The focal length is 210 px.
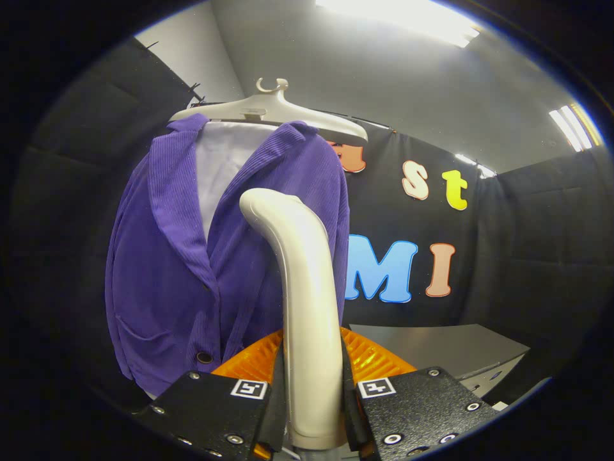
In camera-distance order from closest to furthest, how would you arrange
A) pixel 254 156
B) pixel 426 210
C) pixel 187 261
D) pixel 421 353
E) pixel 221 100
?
1. pixel 187 261
2. pixel 254 156
3. pixel 421 353
4. pixel 426 210
5. pixel 221 100

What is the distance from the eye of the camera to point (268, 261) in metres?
0.232

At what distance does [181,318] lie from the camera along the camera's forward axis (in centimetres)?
21.3

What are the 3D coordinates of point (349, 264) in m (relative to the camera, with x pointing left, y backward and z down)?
(-0.169, -0.813, 0.153)

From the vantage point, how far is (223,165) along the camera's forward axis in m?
0.272

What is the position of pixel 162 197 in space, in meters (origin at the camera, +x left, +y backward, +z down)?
(0.182, -0.215, -0.049)

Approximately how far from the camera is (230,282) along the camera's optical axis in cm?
22.5

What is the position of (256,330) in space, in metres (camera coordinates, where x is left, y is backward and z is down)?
(0.060, -0.216, 0.134)

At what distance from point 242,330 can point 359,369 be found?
16.6cm

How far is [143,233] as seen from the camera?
22.5 cm

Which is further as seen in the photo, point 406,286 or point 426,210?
point 426,210

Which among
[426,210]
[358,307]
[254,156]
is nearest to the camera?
[254,156]

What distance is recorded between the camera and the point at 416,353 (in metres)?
0.341

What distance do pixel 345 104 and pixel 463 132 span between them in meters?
1.871

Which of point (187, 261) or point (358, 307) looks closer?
point (187, 261)

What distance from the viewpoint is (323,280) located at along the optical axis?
4.69 inches

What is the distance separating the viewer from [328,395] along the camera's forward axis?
0.070 m

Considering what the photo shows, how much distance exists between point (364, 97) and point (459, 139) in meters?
1.675

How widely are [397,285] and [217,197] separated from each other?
0.814 meters

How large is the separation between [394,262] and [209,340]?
800 millimetres

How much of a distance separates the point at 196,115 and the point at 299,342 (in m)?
0.389

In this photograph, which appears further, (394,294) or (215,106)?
(394,294)

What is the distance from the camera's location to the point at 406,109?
223.0cm
